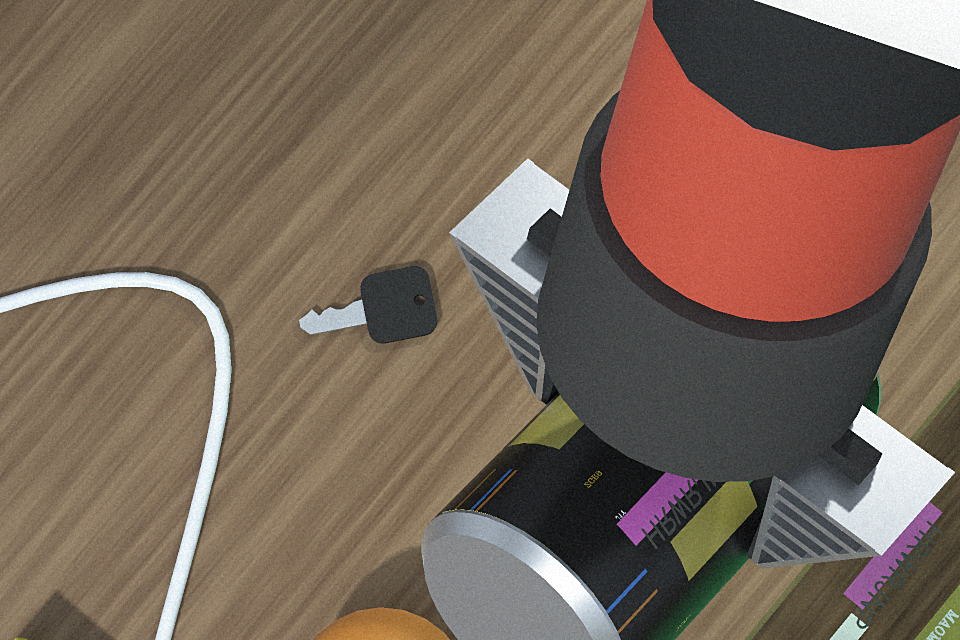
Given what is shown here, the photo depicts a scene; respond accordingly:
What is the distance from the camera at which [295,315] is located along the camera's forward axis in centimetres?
123.7

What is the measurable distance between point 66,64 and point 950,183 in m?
0.315

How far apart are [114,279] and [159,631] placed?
0.406 feet

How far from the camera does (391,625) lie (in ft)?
3.867

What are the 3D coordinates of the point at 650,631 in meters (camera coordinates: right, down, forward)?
(0.043, 0.078, 0.885)

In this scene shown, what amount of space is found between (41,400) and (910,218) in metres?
0.514

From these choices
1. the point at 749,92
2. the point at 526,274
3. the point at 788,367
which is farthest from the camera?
the point at 526,274

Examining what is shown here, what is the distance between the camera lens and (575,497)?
34.66 inches

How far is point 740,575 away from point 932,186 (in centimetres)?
45.7

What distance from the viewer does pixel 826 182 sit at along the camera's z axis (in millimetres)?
755

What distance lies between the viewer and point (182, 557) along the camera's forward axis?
122.2cm

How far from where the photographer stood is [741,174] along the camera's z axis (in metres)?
0.759

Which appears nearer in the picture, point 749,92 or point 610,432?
point 749,92

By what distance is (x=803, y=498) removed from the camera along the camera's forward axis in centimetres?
85.9

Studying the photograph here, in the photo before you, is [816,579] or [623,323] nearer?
[623,323]

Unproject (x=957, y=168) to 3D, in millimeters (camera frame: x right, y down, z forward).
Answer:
(168, -53, 1241)

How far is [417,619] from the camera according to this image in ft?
3.897

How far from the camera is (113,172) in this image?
124.2cm

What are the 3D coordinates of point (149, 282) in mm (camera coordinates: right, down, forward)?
(-116, -13, 1233)

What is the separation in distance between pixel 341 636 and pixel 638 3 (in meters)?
0.251

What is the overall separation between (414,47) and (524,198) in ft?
1.177

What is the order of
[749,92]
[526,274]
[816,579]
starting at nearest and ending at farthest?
[749,92]
[526,274]
[816,579]
